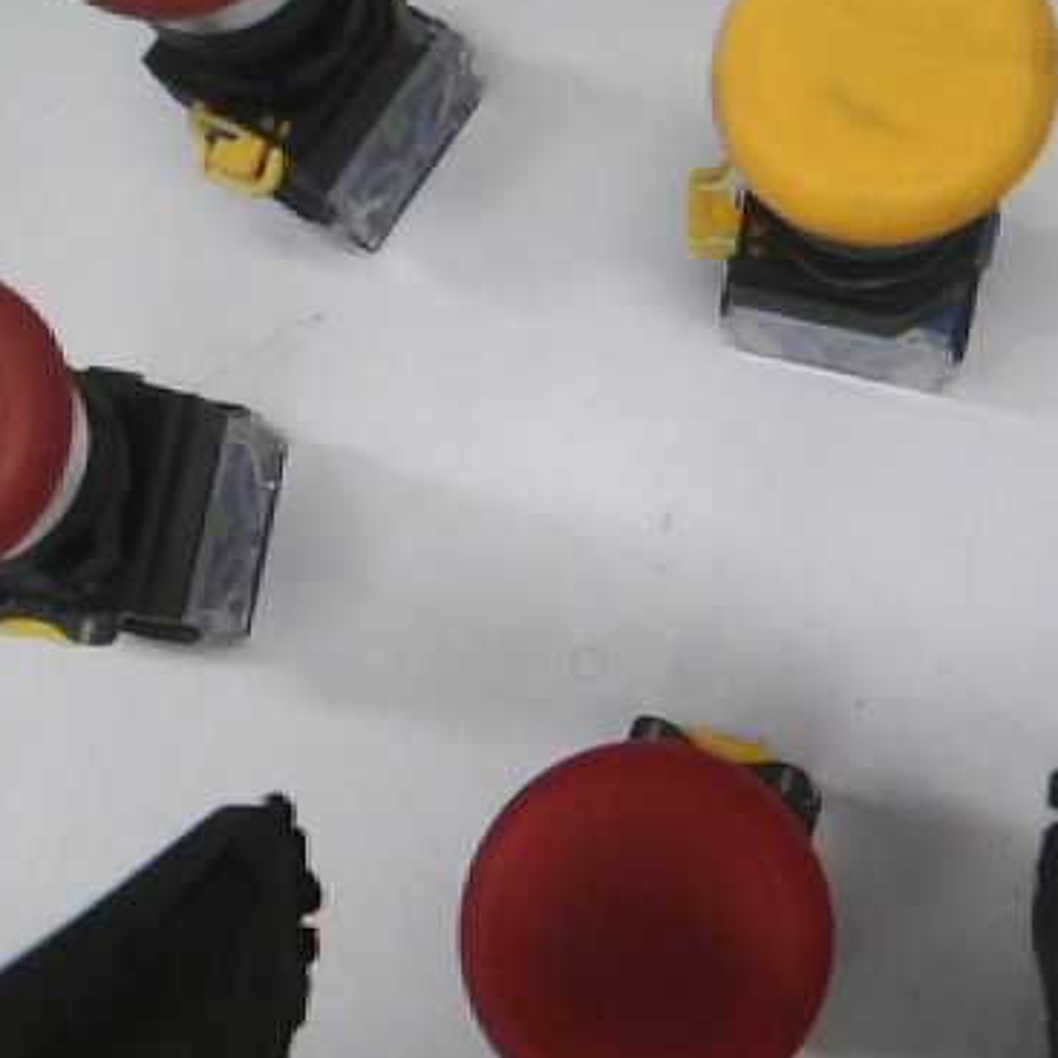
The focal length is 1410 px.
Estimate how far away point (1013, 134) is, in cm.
15.4
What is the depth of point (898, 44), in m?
0.155
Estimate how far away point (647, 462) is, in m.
0.228
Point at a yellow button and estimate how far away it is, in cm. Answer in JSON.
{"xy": [886, 67], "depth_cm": 15.5}
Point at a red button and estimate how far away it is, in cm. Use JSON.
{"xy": [644, 909], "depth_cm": 14.3}
